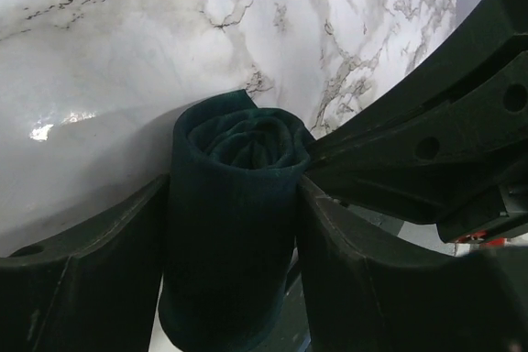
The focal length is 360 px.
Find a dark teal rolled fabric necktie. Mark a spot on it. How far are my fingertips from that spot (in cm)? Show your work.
Where the fingertips would meet: at (229, 182), depth ≈ 14.9 cm
Dark teal rolled fabric necktie: at (235, 265), depth ≈ 12.3 cm
Forward = object depth - fingertip depth = 12.3 - 14.9 = -2.6 cm
Right of the fingertips ≈ 0.3 cm
Down from the fingertips ≈ 2.5 cm
Straight-line distance = √(forward² + right² + down²) = √((-2.6)² + 0.3² + 2.5²) = 3.6 cm
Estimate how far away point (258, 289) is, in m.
0.13
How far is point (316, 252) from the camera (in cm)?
10.1
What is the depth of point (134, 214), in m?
0.10
